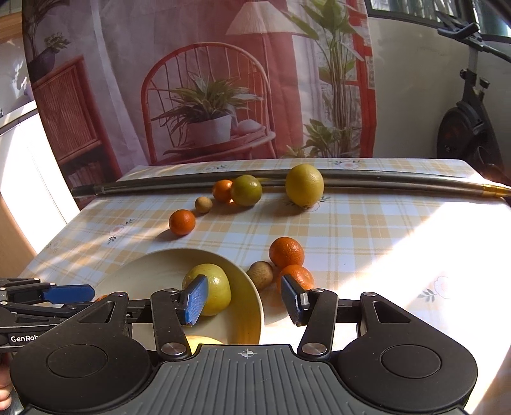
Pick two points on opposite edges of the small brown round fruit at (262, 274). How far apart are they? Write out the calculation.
Real size ~ 2.6 cm
Edge pixels: (254, 262), (269, 285)
Size in pixels = sqrt((269 - 254)**2 + (285 - 262)**2) = 27 px
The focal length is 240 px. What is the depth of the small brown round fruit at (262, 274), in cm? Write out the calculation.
Depth = focal length * real size / size in pixels = 240 * 2.6 / 27 = 23.1 cm
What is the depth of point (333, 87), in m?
0.736
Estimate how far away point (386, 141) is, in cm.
114.8
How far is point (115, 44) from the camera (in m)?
0.461
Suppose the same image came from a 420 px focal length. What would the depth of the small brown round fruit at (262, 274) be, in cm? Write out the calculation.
Depth = focal length * real size / size in pixels = 420 * 2.6 / 27 = 40.4 cm
